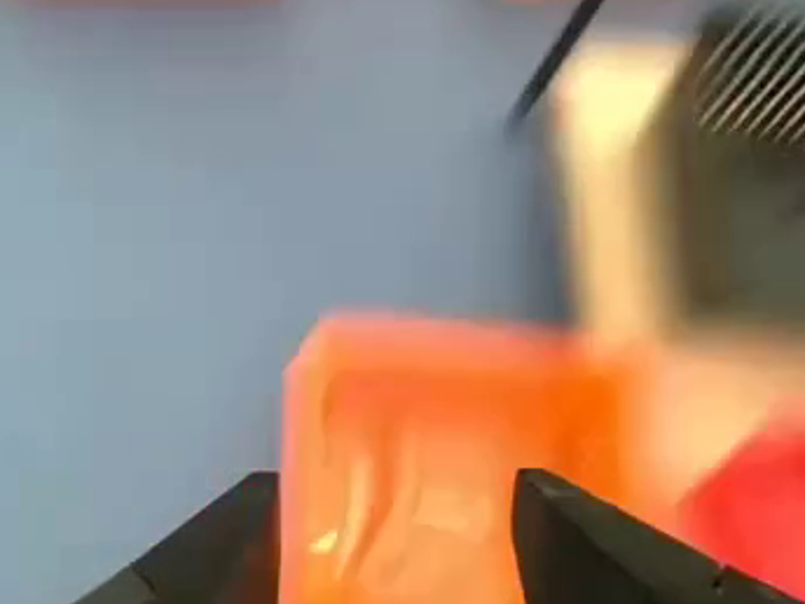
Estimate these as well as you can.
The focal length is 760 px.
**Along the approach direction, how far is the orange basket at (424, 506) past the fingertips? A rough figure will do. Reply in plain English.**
The forward distance from the fingertips along the gripper's pointing direction to the orange basket at (424, 506) is 14 centimeters.

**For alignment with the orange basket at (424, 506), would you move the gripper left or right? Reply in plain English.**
To center on the orange basket at (424, 506), the arm must translate right.

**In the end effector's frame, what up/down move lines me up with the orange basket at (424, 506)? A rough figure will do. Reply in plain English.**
The TCP, moving up or down in the gripper frame to center on the orange basket at (424, 506), needs to go 9 centimeters down.

